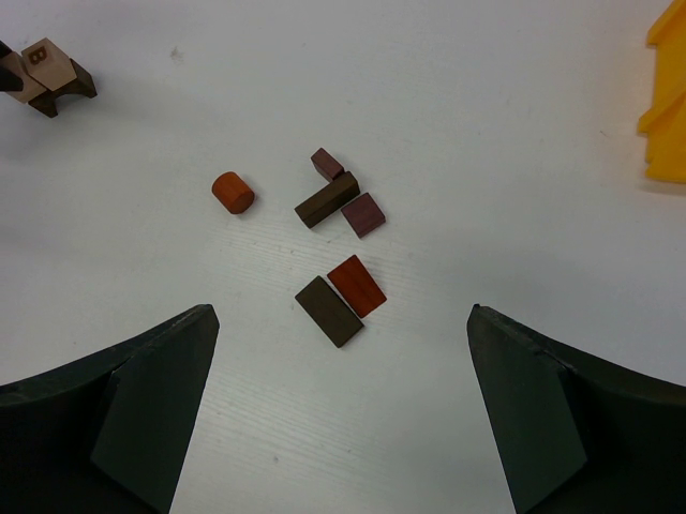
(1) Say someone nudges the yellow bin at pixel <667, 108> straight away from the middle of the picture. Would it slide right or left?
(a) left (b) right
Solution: (b)
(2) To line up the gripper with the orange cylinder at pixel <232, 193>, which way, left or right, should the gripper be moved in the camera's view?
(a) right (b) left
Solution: (b)
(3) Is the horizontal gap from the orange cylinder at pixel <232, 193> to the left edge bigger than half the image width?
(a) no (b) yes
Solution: (a)
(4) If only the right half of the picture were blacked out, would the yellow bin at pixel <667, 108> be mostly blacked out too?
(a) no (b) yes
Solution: (b)
